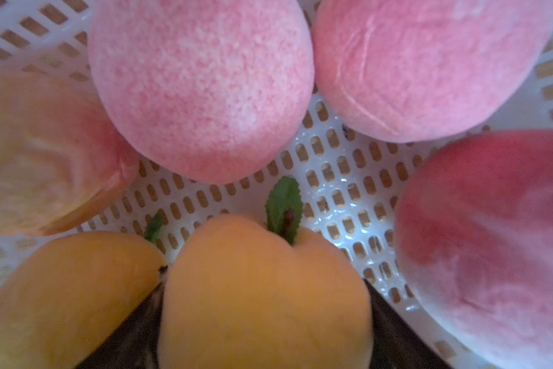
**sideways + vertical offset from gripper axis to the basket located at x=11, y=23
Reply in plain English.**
0.097 meters to the left and 0.097 meters up should do it.

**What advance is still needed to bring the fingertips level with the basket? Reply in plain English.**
0.039 meters from the fingertips.

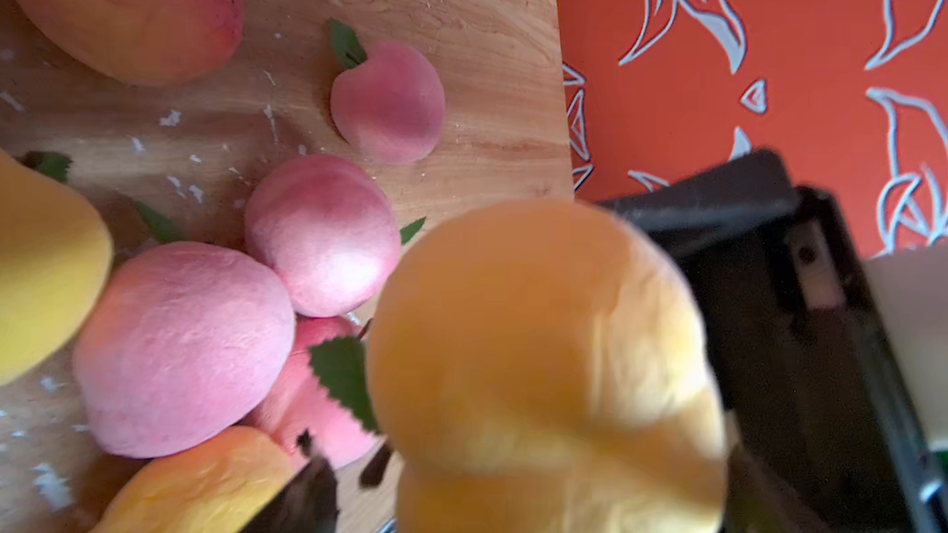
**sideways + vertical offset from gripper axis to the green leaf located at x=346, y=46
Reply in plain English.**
0.109 meters to the left and 0.051 meters up should do it.

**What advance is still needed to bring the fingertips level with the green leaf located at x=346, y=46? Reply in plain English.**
0.254 meters from the fingertips.

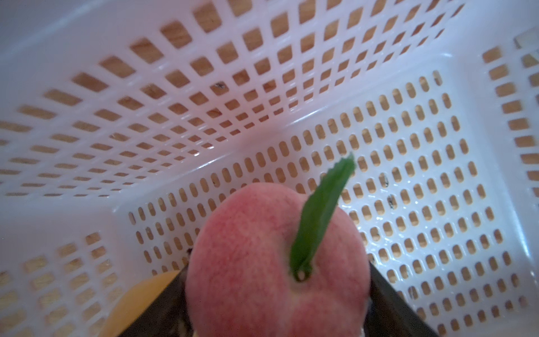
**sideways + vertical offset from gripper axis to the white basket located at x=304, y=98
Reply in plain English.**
0.020 meters to the right and 0.068 meters up should do it.

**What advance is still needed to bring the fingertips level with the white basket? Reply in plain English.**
0.060 meters from the fingertips.

